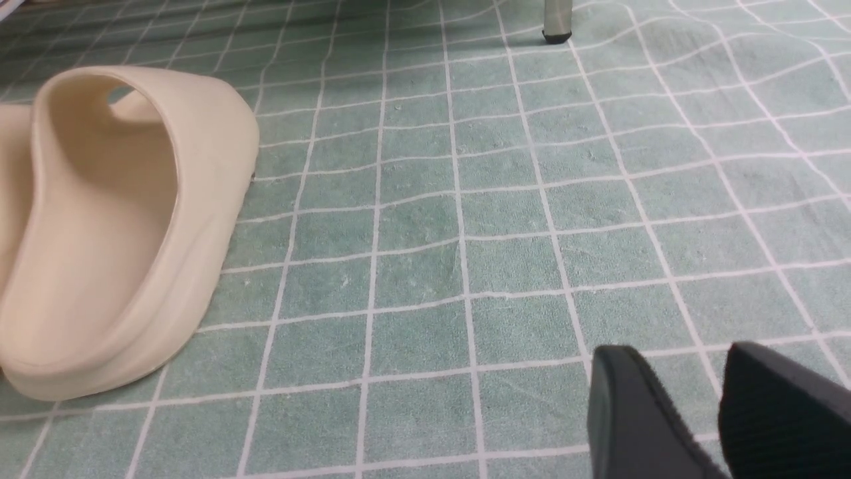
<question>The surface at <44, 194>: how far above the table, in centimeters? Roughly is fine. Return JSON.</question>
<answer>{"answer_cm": 6}</answer>
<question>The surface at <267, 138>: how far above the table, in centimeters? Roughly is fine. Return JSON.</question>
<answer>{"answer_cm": 0}</answer>
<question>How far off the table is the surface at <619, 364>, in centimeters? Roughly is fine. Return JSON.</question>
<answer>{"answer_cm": 14}</answer>
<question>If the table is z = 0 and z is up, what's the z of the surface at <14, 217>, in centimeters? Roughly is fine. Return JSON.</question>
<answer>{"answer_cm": 5}</answer>
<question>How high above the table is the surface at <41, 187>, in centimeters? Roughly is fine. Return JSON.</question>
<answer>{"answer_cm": 7}</answer>
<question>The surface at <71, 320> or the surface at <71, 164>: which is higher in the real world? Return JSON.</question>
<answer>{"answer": "surface at <71, 164>"}</answer>
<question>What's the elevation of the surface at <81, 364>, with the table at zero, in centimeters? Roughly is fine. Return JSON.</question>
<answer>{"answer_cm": 4}</answer>
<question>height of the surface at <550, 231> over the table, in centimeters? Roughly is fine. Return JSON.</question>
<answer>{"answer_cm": 0}</answer>
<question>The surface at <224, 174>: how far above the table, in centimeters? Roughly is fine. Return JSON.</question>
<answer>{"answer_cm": 4}</answer>
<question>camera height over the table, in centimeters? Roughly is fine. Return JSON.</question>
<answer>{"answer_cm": 22}</answer>
